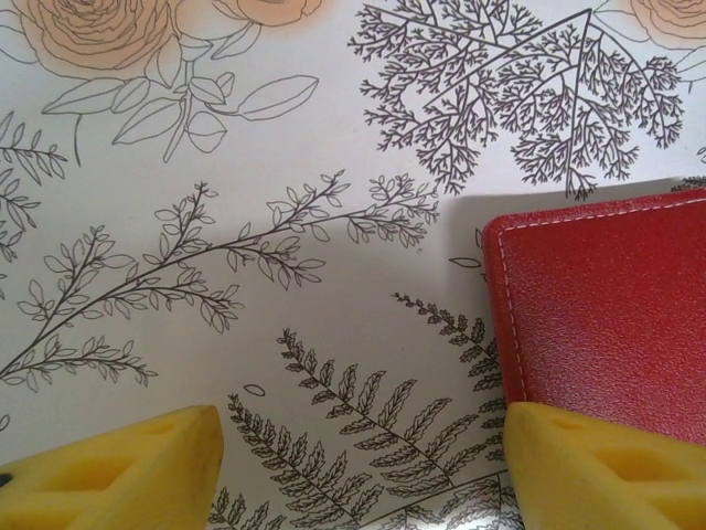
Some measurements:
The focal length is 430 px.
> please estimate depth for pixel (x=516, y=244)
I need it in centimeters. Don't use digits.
ten centimetres
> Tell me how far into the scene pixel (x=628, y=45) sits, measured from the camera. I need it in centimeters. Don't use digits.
eleven centimetres
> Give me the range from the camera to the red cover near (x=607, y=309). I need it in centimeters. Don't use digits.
ten centimetres
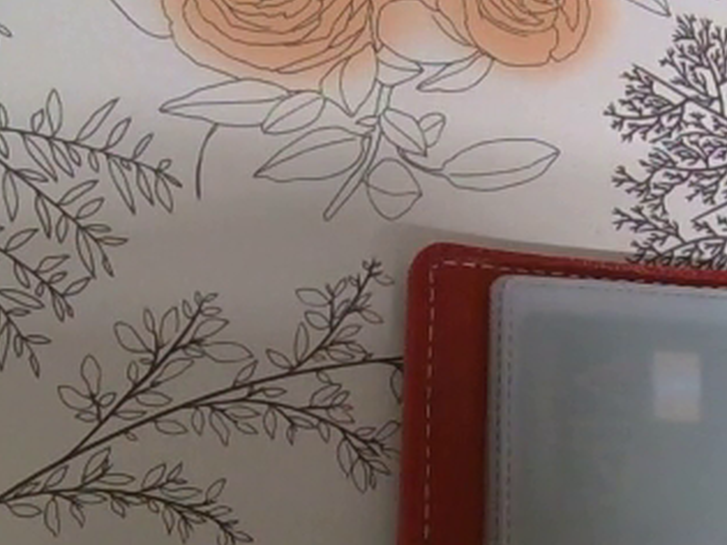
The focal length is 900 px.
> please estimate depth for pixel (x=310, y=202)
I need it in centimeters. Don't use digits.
fourteen centimetres
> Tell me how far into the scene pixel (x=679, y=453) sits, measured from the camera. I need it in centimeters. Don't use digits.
fourteen centimetres
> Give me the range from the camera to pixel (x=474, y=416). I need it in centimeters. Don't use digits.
fourteen centimetres
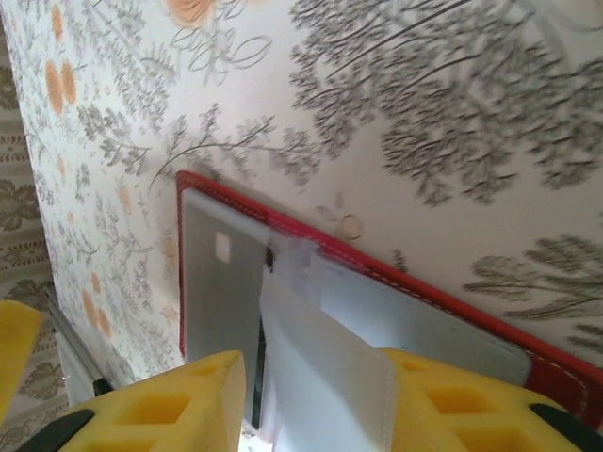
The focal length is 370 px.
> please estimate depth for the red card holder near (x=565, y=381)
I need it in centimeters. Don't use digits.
seven centimetres
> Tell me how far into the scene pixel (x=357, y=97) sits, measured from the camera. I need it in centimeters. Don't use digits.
ten centimetres
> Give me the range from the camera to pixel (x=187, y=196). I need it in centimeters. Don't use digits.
sixteen centimetres
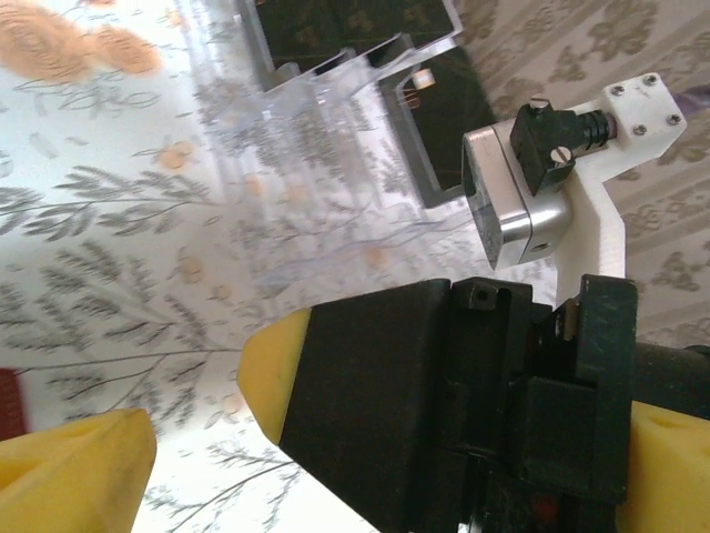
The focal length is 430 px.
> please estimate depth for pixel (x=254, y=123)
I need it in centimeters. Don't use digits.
twenty-seven centimetres
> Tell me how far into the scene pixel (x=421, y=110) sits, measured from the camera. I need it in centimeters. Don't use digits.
twenty-four centimetres
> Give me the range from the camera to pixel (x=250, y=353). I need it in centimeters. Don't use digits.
thirteen centimetres
